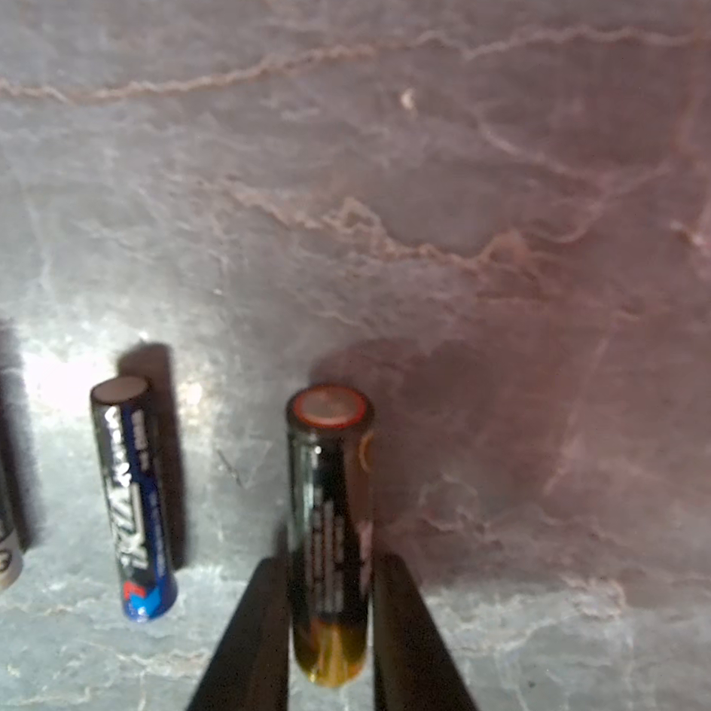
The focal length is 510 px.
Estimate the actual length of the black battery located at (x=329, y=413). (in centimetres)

Around 5.1 cm

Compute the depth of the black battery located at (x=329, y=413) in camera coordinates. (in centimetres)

Around 7.7 cm

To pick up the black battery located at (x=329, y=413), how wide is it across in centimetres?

Around 1.4 cm

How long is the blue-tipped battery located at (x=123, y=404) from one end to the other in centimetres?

Around 4.3 cm

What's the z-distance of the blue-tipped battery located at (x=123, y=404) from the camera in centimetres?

Around 7.9 cm

